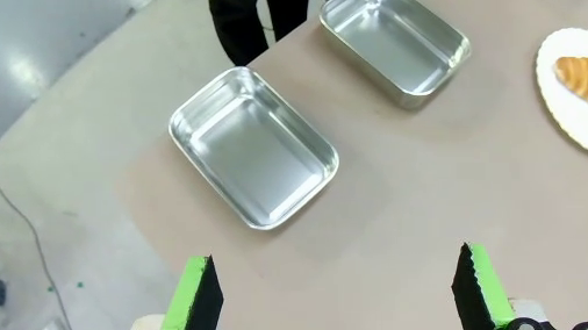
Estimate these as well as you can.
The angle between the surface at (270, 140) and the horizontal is 1°.
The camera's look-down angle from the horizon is 70°.
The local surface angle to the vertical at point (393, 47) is 89°.
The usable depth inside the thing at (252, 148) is 2.0 inches.
